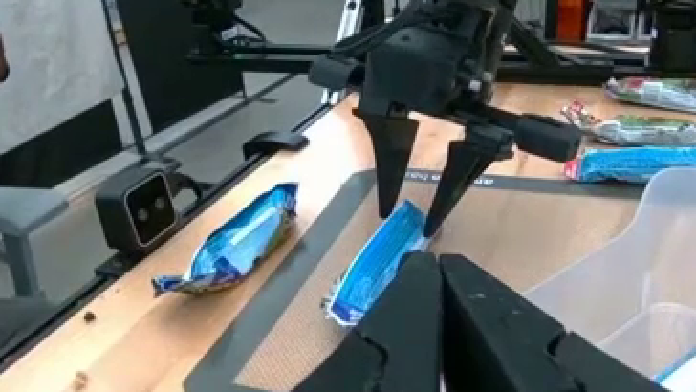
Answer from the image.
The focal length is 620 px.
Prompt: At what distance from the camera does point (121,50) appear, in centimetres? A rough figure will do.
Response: 282 centimetres or so.

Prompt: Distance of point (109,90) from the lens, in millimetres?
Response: Around 2719 millimetres.

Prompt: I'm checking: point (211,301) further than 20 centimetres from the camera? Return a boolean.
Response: true

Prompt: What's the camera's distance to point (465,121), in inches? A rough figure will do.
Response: Approximately 15 inches.

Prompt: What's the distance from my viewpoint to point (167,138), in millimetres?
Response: Roughly 3185 millimetres from the viewpoint.

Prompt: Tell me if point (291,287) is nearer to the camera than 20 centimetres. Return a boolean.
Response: false

